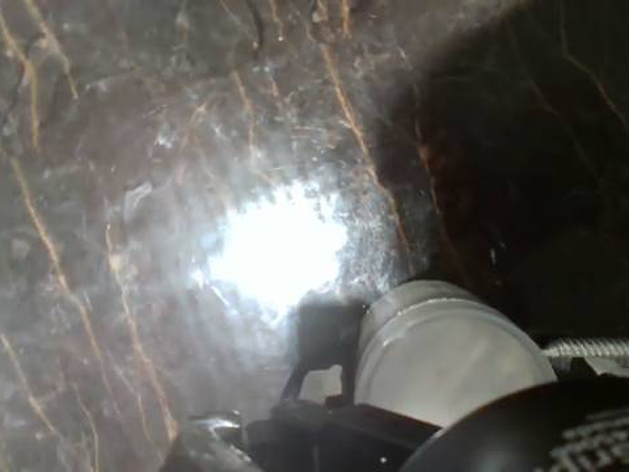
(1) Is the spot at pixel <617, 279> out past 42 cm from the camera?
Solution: Nope
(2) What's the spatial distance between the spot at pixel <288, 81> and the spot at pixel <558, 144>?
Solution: 12.3 cm
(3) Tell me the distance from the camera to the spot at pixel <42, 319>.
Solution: 27.5 cm
